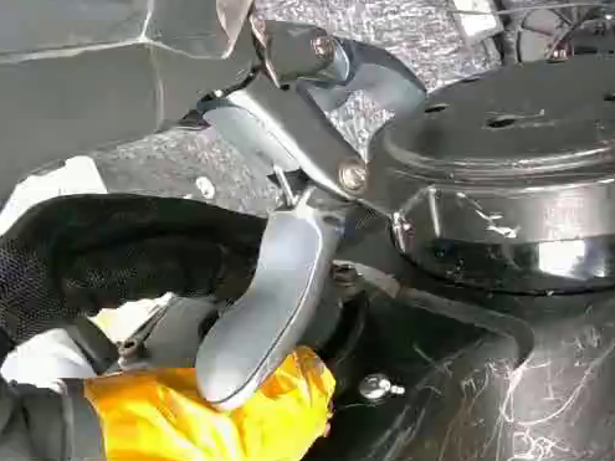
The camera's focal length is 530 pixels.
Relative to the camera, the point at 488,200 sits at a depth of 13.5 cm.
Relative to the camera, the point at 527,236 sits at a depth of 13.5 cm.
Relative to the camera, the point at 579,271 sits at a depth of 13.8 cm.
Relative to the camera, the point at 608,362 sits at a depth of 13.6 cm.
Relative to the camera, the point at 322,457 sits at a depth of 12.1 cm.
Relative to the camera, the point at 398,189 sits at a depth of 15.2 cm.
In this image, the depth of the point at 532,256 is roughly 14.1 cm.
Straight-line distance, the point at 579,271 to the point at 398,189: 5.4 cm.
